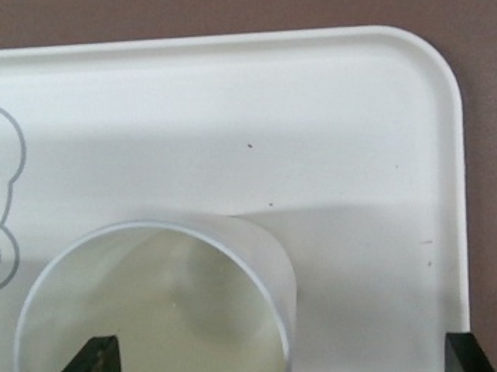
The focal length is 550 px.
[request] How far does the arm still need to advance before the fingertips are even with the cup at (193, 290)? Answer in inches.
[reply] 2.5 in
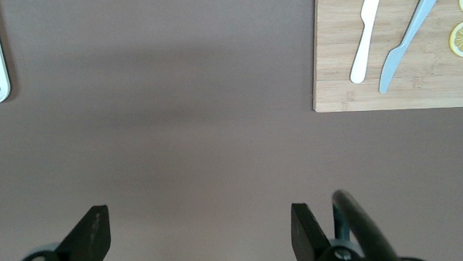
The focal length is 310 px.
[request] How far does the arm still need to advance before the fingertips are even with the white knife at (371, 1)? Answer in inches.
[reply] 13.0 in
